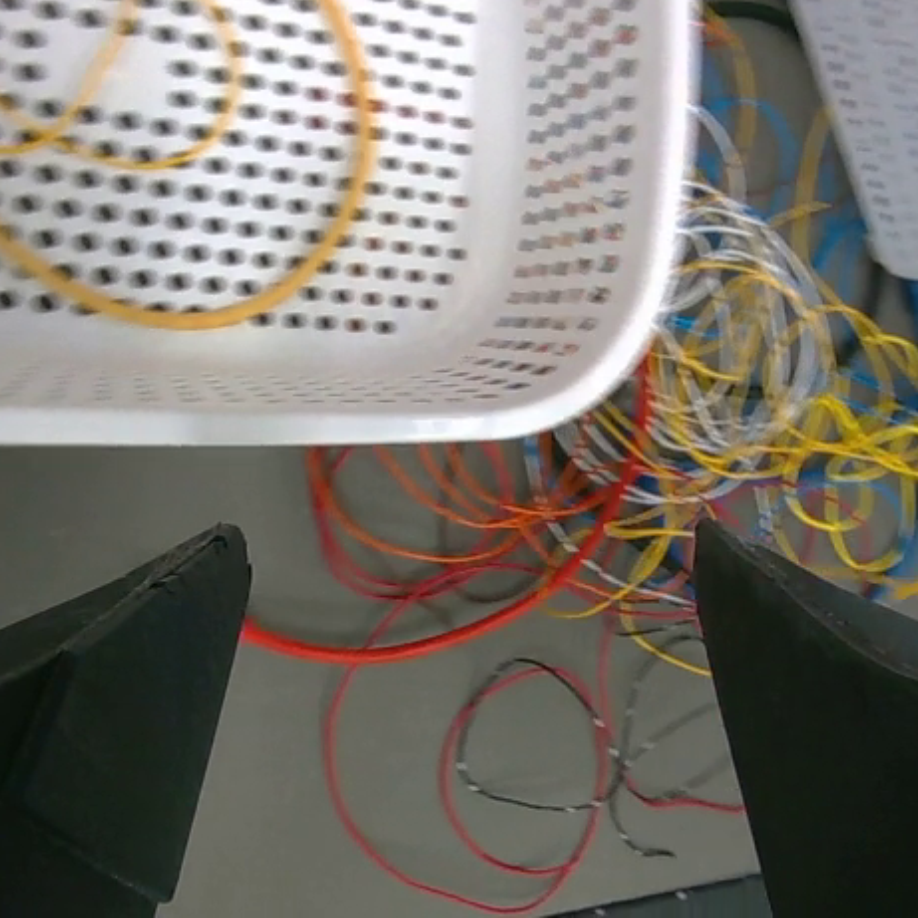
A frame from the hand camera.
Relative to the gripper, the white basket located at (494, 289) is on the right.
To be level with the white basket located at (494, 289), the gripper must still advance 17 cm.
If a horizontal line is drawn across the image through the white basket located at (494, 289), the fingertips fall below it.
